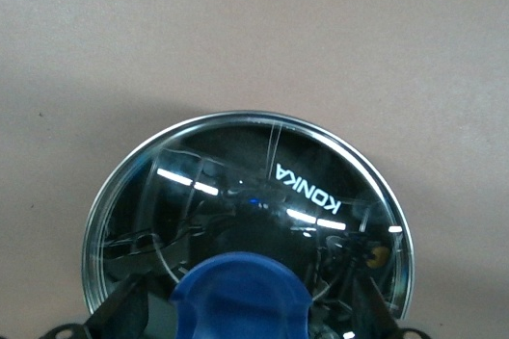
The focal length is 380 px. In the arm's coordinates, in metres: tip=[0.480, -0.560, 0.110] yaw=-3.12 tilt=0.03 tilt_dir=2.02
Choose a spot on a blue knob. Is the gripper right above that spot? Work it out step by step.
Blue knob: pixel (240, 317)
Going straight down, the gripper lands at: (250, 300)
Offset right in the picture ≈ -0.003 m
Offset up in the picture ≈ 0.000 m
Picture right, in the arm's axes = (cos(yaw), sin(yaw)) = (cos(-3.12), sin(-3.12)) = (-1.000, -0.022)
Picture up, in the arm's axes = (-sin(yaw), cos(yaw)) = (0.022, -1.000)
Move = offset right * picture right + offset up * picture up = -0.003 * (-1.000, -0.022) + 0.000 * (0.022, -1.000) = (0.003, 0.000) m
New position = tip + move = (0.480, -0.560) + (0.003, 0.000) = (0.483, -0.560) m
Length of the move = sqrt(0.003^2 + 0.000^2) = 0.003 m
Lined up (within 0.02 m)? 0.003 < 0.02, so yes
